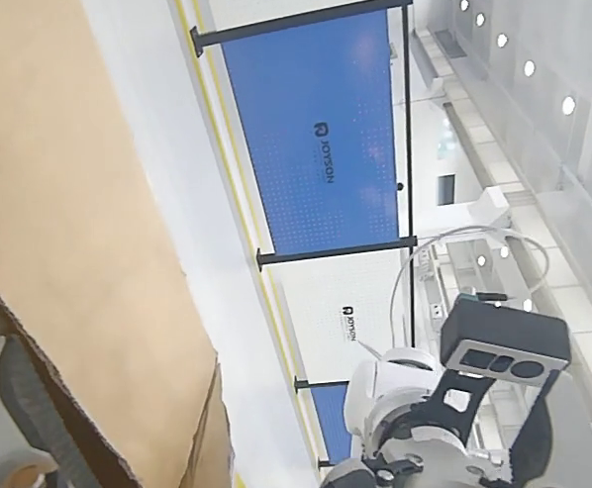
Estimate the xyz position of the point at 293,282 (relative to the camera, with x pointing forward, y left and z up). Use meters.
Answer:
(3.750, 0.019, -0.300)

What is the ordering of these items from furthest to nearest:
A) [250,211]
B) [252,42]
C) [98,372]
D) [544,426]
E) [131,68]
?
[250,211]
[252,42]
[131,68]
[98,372]
[544,426]

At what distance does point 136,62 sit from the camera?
7.257 feet

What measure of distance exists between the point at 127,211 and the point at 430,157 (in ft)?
21.768

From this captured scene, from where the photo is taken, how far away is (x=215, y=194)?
3.062 meters

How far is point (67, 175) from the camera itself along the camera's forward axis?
0.600ft

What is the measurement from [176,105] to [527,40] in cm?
563.4

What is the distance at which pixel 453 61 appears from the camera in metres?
7.010

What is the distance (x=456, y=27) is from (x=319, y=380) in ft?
17.343

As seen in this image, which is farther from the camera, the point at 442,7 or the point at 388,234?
the point at 442,7

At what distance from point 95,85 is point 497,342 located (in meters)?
0.228

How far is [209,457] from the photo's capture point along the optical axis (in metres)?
0.284

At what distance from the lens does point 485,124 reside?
6.935 meters

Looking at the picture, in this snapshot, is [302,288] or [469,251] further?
[469,251]

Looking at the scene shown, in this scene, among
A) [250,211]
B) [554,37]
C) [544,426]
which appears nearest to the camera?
[544,426]

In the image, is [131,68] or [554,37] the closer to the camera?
[131,68]

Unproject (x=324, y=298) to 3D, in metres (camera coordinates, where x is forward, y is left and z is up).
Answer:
(3.810, -0.226, -0.431)

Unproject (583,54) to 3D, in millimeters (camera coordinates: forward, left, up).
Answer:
(5634, -3180, 2079)

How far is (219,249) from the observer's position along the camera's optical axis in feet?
9.723

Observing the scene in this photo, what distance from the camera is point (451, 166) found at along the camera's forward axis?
6535mm

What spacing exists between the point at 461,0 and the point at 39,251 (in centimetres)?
770.3

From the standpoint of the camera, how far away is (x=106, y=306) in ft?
0.657

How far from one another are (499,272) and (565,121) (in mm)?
1940
